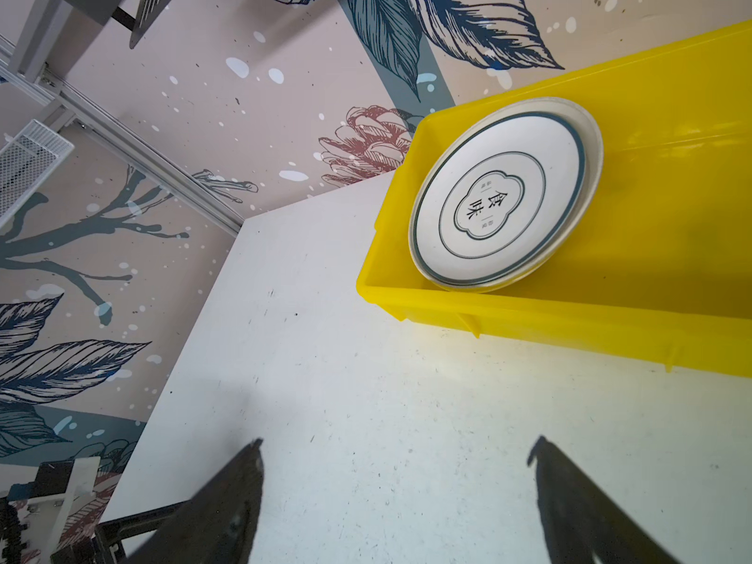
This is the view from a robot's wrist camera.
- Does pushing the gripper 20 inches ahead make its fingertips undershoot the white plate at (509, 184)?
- No.
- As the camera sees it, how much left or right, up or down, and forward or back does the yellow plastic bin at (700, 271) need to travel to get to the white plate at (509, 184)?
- Left by 5.4 inches; up by 3.2 inches; forward by 2.2 inches.
